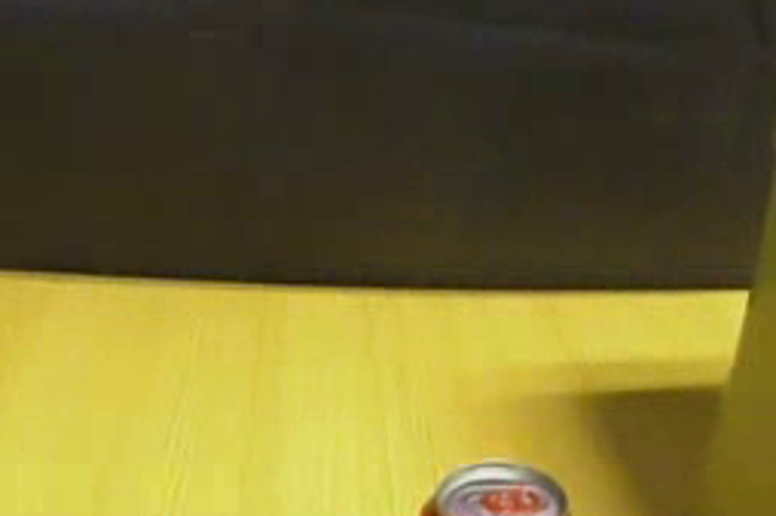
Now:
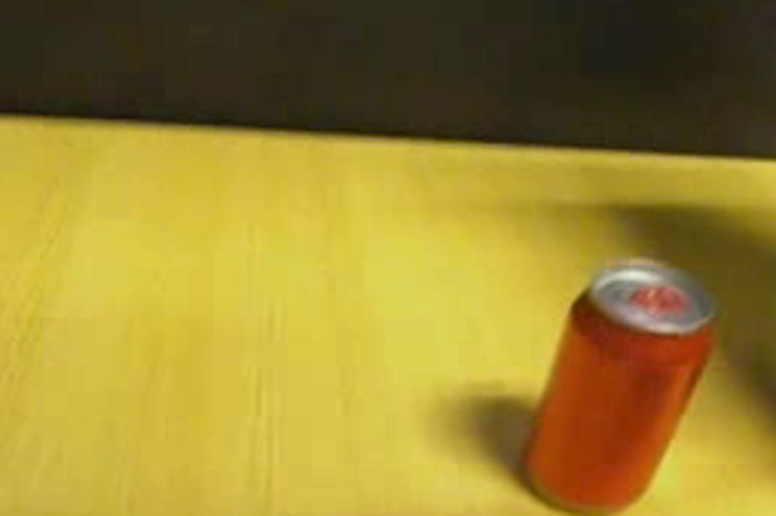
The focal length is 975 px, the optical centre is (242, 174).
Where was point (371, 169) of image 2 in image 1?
[313, 320]
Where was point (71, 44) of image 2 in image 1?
[9, 203]
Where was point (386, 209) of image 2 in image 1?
[319, 364]
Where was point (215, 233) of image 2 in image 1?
[139, 394]
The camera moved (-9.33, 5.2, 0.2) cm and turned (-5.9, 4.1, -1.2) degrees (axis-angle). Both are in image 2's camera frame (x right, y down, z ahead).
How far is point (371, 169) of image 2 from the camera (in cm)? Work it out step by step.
In image 1: (313, 320)
Lens distortion: too large to triangulate
Depth ≈ 69.7 cm
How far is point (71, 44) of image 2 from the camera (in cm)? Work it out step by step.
In image 1: (9, 203)
Lens distortion: too large to triangulate
Depth ≈ 64.7 cm
